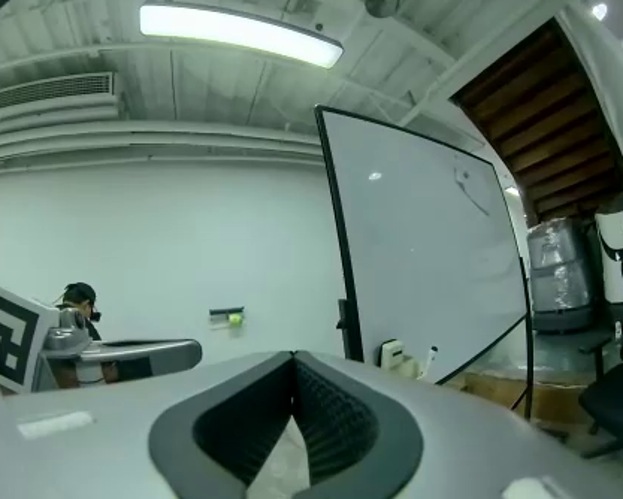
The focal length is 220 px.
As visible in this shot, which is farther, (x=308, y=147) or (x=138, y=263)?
(x=308, y=147)

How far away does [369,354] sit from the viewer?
53.4cm

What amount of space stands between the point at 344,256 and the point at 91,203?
7.871 ft

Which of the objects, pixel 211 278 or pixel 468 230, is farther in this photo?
pixel 211 278

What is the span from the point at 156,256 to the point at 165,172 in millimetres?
842

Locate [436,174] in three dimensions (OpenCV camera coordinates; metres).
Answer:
(0.508, -0.299, 0.827)

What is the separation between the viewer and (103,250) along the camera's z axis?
1.544m

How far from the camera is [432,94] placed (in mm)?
1663

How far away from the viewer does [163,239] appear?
5.836ft

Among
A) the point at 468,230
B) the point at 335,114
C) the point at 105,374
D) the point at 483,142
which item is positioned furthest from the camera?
the point at 483,142

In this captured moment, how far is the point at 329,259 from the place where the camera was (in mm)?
2400

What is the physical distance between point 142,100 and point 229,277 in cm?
183.5

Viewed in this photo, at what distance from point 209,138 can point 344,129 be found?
1.618 metres

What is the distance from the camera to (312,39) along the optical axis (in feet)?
3.380

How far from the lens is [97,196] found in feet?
5.197

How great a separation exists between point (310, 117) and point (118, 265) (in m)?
2.375

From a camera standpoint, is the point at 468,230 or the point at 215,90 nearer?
the point at 468,230

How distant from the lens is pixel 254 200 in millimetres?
2200

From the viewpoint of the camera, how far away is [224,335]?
5.953 ft

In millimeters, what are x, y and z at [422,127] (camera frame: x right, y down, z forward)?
(1317, -1413, 2330)

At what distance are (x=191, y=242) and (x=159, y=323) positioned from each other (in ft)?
2.516

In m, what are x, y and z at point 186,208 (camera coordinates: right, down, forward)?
(-1.177, -0.385, 1.913)

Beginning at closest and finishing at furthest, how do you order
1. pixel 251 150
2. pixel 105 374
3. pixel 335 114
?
pixel 105 374, pixel 335 114, pixel 251 150
